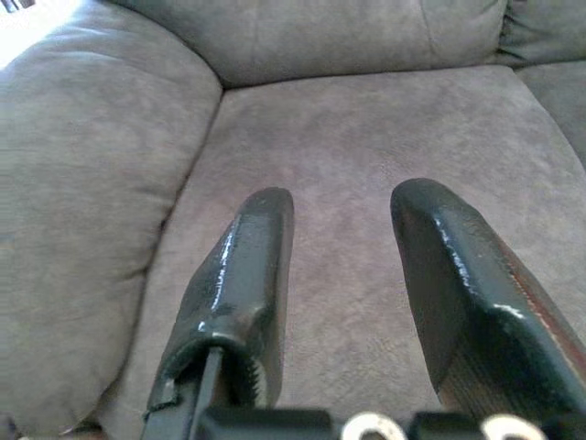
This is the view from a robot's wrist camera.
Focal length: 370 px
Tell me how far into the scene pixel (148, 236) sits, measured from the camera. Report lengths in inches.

15.6 in

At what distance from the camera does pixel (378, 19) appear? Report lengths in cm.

53.4 cm

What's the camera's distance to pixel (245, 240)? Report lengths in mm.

66 mm

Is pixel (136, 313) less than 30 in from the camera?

yes

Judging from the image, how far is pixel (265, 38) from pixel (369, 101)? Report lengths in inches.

7.3 in

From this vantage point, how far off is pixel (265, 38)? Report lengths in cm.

55.3 cm

